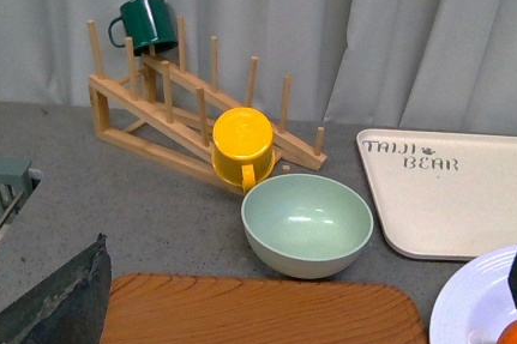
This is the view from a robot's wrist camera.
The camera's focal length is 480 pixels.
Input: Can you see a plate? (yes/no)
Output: yes
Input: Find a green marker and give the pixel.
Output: not in this picture
